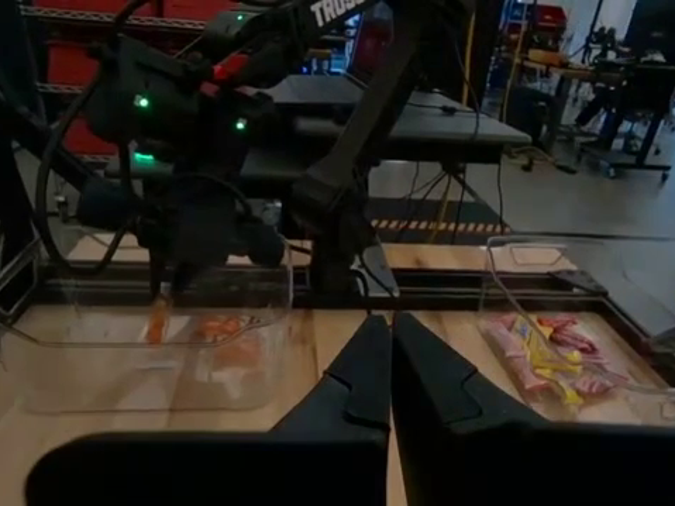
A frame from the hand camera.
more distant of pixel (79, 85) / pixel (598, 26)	pixel (598, 26)
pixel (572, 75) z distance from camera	4.13 m
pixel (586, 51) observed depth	4.24 m
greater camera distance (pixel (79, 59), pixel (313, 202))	pixel (79, 59)
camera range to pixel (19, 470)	0.35 m
